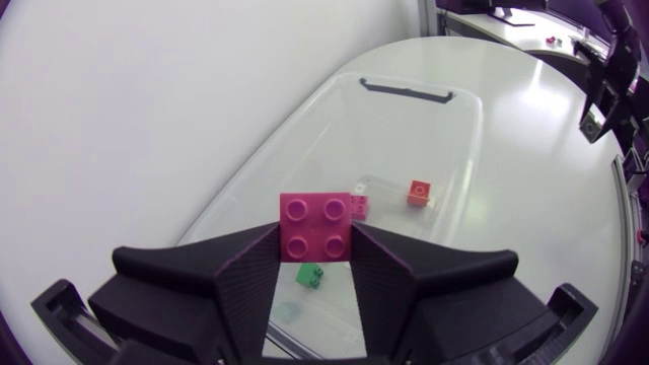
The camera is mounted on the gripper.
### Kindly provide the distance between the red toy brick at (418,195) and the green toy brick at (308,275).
0.191 m.

